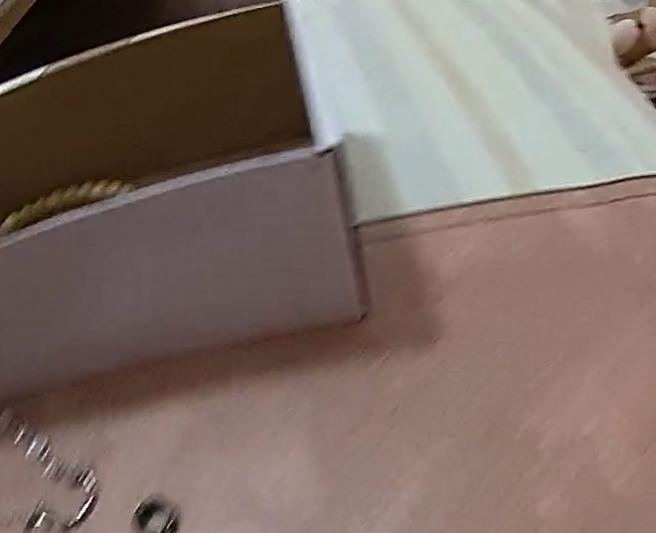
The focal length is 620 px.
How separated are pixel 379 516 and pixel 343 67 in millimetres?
251

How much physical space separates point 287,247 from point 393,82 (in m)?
0.169

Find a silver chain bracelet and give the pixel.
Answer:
[16, 488]

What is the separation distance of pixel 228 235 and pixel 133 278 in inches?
1.28

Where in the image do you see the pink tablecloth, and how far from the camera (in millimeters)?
[529,513], 154 millimeters

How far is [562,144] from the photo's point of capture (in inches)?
10.36

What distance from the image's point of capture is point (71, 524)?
0.173m

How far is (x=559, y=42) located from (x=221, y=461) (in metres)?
0.299

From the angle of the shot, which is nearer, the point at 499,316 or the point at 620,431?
the point at 620,431

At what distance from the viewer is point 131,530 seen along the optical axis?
16.9cm

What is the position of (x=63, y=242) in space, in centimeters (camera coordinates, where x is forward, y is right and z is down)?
(16.6, -7.4, -1.0)

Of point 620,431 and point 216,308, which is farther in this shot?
point 216,308

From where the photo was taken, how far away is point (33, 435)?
19.9cm

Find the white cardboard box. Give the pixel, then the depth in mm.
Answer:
[127, 297], 186 mm

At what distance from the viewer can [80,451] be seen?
0.630 feet

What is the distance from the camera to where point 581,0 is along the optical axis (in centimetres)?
41.1

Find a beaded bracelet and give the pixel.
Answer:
(61,203)

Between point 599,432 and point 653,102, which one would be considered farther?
point 653,102

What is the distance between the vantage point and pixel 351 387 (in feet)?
0.629

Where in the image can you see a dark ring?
[157, 520]

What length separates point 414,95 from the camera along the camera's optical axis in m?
0.305

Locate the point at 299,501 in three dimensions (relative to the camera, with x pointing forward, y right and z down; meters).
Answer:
(0.168, -0.008, 0.067)
